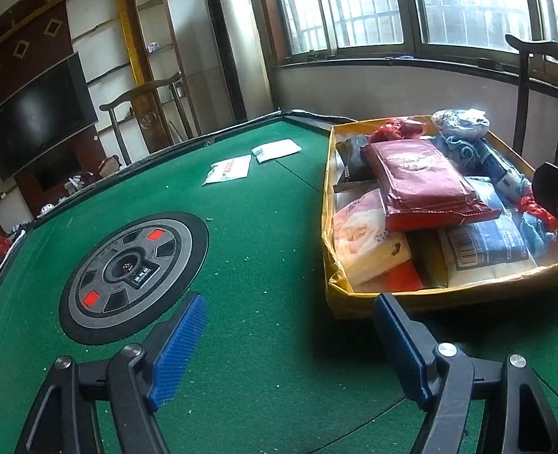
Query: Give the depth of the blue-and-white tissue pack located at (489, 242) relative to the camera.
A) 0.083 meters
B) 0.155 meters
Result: B) 0.155 meters
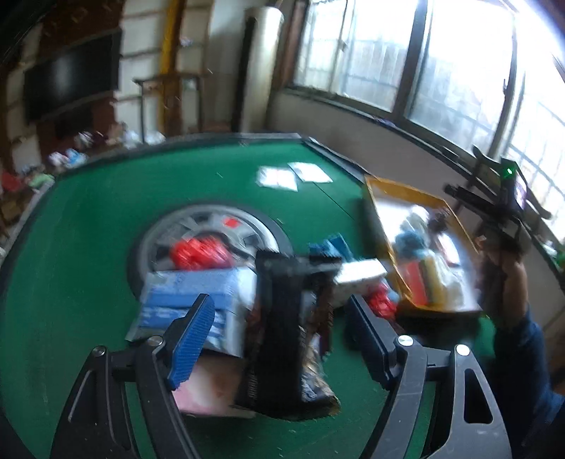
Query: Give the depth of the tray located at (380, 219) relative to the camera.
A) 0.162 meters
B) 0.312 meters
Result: B) 0.312 meters
